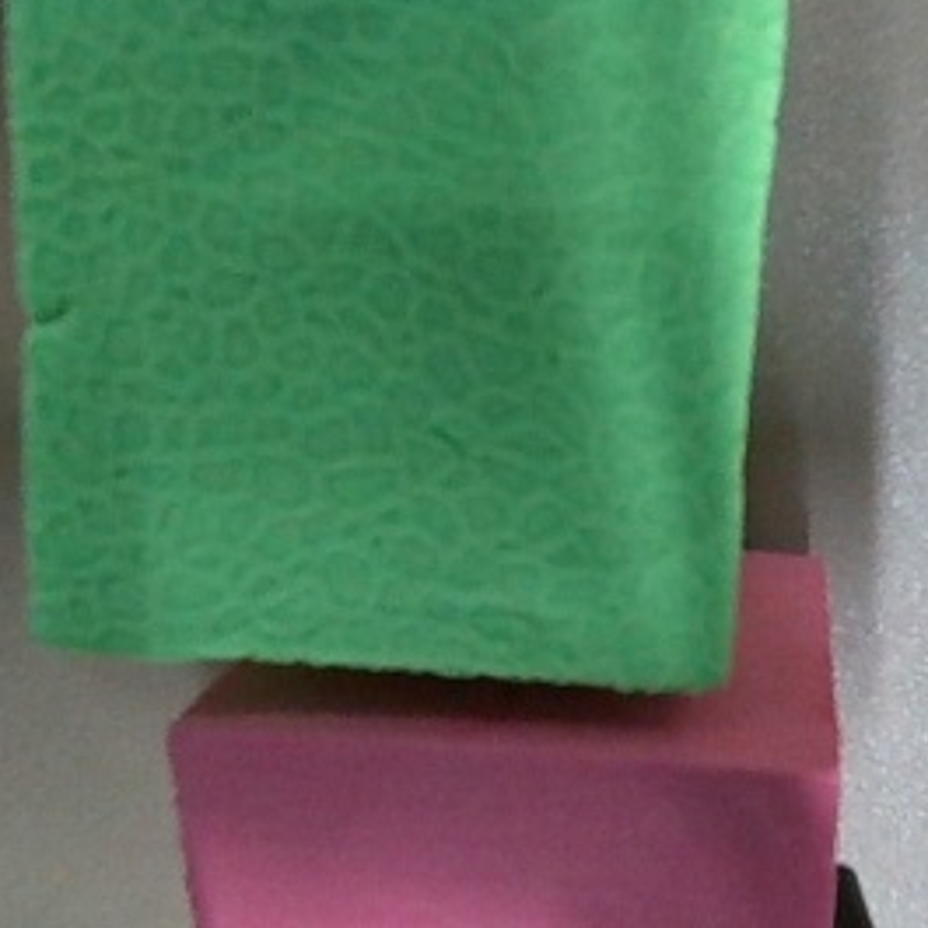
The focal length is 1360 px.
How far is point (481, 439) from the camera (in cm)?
11.5
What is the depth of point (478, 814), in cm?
11.4
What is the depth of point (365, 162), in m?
0.113
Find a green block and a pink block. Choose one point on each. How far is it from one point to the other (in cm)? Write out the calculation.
Green block: pixel (390, 246), depth ≈ 11.4 cm
Pink block: pixel (513, 922), depth ≈ 11.6 cm
Offset across the image ≈ 5.9 cm
Depth offset = 11.6 - 11.4 = 0.2 cm
Total distance = sqrt(offset across the image^2 + depth offset^2) = sqrt(5.9^2 + 0.2^2) = 5.9 cm
